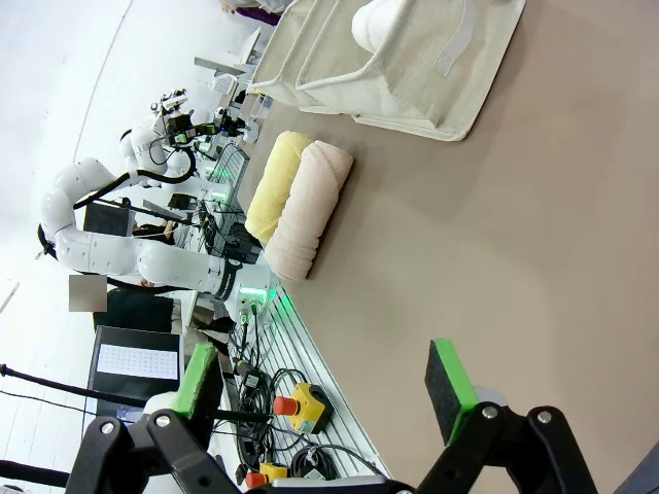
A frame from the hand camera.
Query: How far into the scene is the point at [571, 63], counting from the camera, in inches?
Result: 10.0
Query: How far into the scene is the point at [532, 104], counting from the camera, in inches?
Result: 11.4
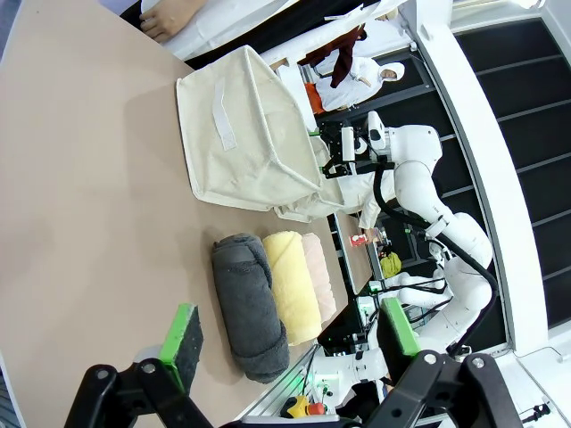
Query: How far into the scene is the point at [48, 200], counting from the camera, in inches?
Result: 9.1
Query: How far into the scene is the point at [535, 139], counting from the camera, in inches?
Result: 130.5
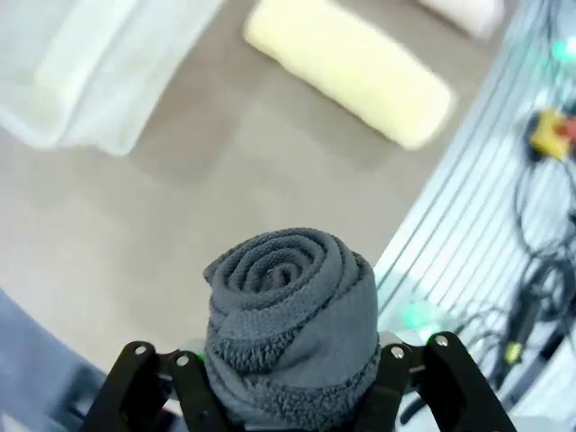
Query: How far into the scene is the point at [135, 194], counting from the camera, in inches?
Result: 14.1
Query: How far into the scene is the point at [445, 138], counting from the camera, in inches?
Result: 13.6
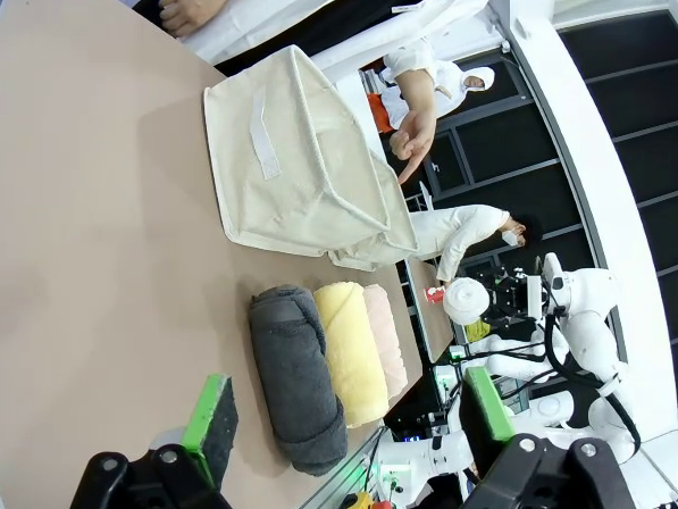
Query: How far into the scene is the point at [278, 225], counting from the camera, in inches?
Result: 18.5
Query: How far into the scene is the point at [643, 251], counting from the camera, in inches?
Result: 134.1
